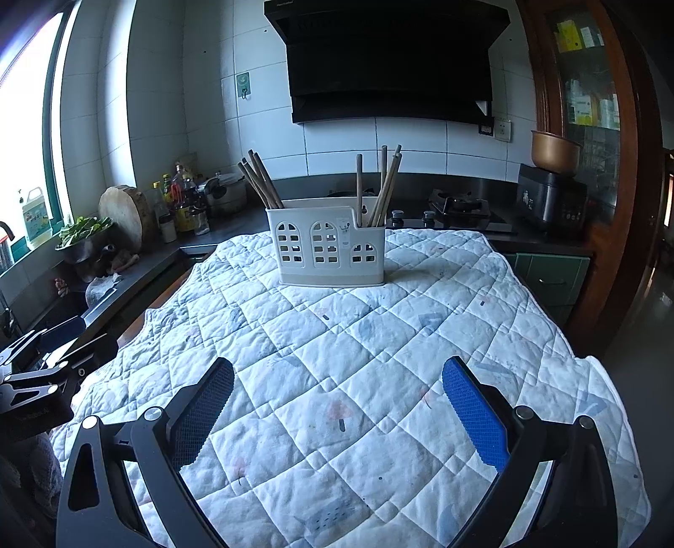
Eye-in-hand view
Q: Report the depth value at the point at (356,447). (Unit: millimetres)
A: 208 millimetres
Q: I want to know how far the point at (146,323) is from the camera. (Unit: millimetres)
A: 387 millimetres
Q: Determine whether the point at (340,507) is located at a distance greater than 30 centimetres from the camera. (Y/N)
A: N
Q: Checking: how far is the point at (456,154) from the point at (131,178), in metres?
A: 1.454 metres
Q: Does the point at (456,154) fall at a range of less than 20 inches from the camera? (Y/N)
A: N
